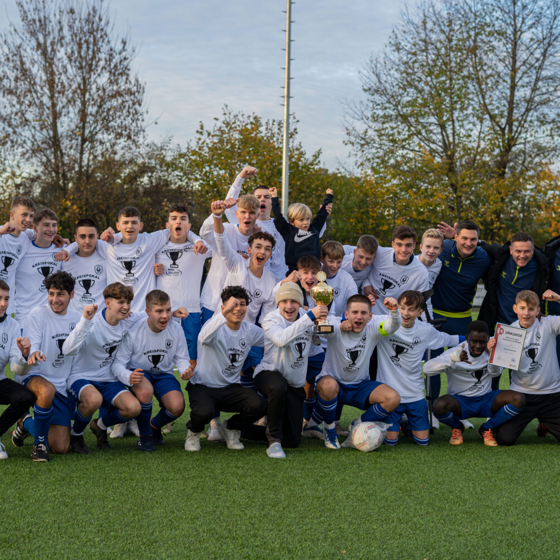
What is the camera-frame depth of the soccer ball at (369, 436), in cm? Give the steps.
Edges: (351, 436), (384, 436)
Real size across the line of sight ≈ 25.1 cm
Apparent size = 384 − 351 = 33 px
Focal length ≈ 640 px
Depth = focal length × real size ÷ apparent size = 640 × 25.1 ÷ 33 = 486.8 cm
